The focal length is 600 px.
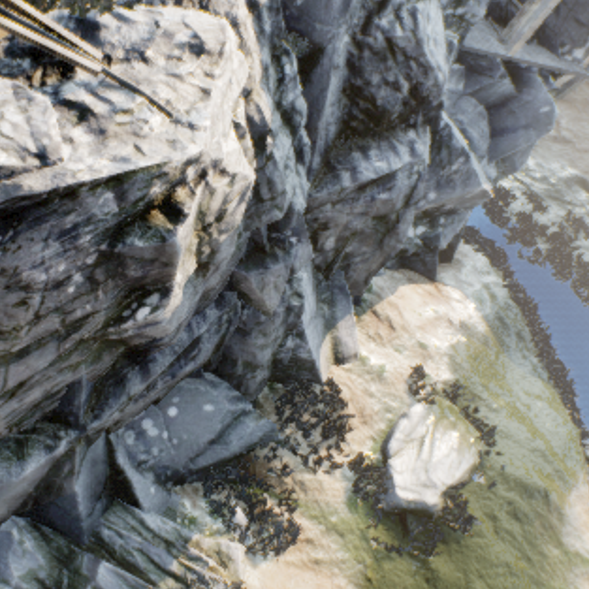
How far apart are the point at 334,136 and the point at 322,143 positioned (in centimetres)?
73

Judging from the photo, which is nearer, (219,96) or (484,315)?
(219,96)

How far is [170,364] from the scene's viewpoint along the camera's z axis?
9.64 metres

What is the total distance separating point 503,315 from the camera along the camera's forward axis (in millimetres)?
21559

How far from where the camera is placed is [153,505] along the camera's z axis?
10.6 meters

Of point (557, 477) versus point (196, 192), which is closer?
point (196, 192)

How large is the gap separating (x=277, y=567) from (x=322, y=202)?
7110mm

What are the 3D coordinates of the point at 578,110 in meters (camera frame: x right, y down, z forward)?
(13.71, -9.16, 32.70)

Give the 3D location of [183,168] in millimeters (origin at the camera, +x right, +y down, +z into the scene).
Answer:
(-1055, -1165, 5473)

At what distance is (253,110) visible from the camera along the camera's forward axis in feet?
25.8

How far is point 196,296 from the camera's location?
8572 mm

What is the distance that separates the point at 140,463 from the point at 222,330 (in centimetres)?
289

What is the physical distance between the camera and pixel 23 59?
5195 millimetres

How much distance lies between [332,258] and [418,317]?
527cm

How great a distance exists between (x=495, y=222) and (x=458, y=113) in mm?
8237

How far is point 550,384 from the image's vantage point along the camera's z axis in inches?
830

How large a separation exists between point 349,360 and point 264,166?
814cm

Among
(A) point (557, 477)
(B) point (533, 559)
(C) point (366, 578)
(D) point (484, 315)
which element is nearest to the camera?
(C) point (366, 578)

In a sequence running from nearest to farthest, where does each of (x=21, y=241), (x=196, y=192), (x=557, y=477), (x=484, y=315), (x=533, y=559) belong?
(x=21, y=241), (x=196, y=192), (x=533, y=559), (x=557, y=477), (x=484, y=315)

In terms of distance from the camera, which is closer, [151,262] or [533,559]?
[151,262]

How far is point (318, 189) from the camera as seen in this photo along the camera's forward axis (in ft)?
39.2

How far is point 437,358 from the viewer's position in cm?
1777

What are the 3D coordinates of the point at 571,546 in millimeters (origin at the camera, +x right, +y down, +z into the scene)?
(6937, 6521, 16873)
